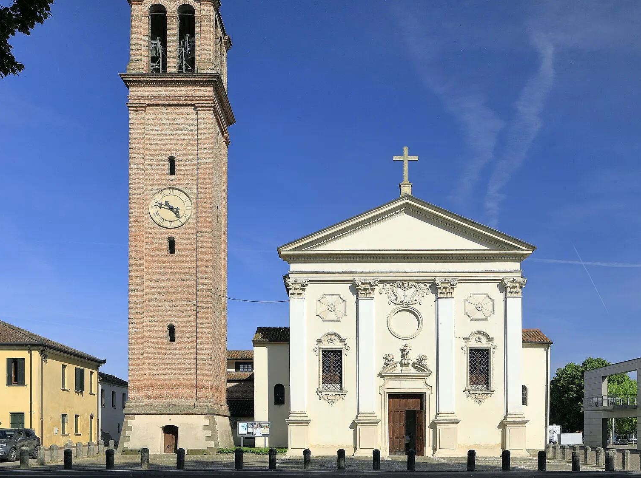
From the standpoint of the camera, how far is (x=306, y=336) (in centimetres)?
3533

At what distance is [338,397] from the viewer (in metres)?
34.9

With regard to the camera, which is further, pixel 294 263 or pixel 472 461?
pixel 294 263

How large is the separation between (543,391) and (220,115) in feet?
67.3

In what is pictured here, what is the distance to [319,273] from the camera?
117 ft

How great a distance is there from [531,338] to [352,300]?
9.55 meters

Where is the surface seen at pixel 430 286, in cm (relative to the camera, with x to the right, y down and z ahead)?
(493, 213, 3543)

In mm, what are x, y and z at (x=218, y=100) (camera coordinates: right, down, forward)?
(-4829, -6615, 37788)

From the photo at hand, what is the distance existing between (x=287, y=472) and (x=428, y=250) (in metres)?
13.4

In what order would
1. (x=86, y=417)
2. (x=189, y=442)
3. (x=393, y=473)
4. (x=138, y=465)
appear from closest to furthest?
(x=393, y=473), (x=138, y=465), (x=189, y=442), (x=86, y=417)

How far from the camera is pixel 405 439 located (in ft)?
114

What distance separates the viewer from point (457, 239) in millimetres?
35500

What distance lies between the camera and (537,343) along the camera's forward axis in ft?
125

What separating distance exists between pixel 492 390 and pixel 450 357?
230cm

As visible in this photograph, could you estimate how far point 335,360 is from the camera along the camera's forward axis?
3538cm

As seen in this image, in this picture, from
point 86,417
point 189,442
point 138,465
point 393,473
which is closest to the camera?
point 393,473

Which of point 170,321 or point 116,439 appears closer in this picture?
point 170,321

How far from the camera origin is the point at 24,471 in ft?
86.7

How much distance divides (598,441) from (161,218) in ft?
143

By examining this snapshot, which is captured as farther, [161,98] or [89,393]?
[89,393]

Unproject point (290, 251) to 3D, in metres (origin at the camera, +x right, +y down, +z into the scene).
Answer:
(-1.33, 0.55, 35.52)

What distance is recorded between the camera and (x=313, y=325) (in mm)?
35503

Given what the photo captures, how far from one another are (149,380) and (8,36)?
25770 mm
